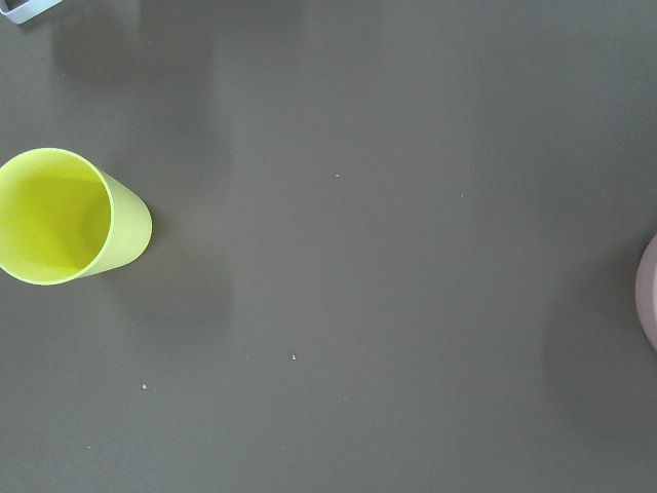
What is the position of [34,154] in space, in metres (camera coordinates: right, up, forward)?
(-0.161, 0.052, 0.260)

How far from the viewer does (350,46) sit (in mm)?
342

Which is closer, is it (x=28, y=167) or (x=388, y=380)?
(x=28, y=167)

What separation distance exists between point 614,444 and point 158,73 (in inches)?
16.30

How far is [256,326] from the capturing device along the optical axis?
0.336m

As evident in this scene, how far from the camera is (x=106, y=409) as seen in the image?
33.5cm

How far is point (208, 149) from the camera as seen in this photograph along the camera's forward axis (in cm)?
34.1

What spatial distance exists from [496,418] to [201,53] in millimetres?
331

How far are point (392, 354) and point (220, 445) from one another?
0.136 meters

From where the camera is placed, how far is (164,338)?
337mm

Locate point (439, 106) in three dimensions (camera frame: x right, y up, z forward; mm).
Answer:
(79, 102, 339)

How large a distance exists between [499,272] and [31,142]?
347 mm

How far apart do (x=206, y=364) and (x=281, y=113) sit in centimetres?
18.5

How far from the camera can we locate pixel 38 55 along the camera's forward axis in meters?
0.345

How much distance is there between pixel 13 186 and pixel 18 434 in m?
0.184

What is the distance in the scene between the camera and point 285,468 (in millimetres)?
332

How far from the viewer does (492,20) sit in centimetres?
34.1

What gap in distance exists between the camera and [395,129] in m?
0.339

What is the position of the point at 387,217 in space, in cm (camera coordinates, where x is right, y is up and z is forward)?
(4.1, 2.3, 33.7)

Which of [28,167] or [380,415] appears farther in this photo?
[380,415]

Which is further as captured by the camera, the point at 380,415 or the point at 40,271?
the point at 380,415
